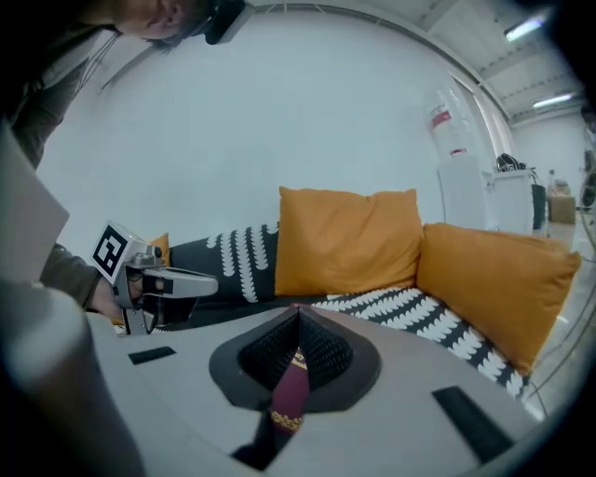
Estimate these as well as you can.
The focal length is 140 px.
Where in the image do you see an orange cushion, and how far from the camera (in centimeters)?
<346, 238>, 40.9 cm

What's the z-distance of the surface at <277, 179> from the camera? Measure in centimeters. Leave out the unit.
60.1

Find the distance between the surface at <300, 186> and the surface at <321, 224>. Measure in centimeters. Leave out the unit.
26.6

